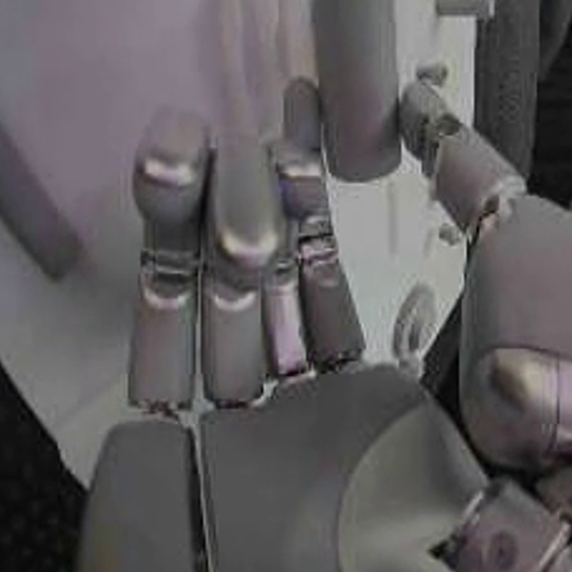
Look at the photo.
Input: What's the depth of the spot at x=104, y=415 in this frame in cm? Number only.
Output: 13.7
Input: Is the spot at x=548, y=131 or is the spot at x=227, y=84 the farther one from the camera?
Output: spot at x=548, y=131
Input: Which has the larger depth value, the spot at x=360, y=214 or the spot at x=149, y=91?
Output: spot at x=360, y=214
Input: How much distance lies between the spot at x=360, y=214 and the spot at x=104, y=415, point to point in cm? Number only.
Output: 16.3
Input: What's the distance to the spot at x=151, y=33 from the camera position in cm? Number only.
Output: 9.9
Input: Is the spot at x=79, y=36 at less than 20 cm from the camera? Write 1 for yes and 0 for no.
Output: 1
